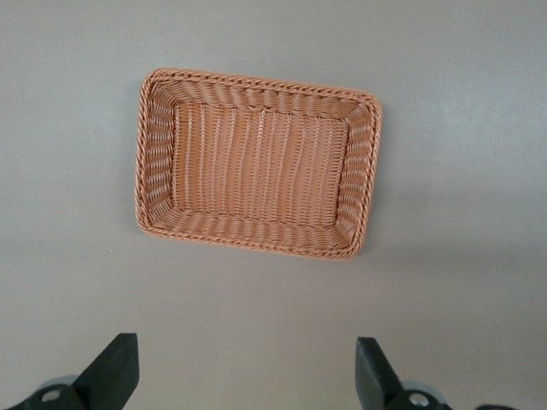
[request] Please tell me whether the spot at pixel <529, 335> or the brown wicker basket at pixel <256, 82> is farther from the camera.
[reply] the spot at pixel <529, 335>
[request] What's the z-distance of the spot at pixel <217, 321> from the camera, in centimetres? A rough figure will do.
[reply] 64 cm
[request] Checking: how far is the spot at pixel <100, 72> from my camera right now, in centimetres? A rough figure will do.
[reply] 58 cm
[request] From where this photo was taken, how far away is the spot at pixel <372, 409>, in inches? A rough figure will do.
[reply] 5 in
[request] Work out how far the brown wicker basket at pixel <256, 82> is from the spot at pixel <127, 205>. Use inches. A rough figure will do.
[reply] 12 in
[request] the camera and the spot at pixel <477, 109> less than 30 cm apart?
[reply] no
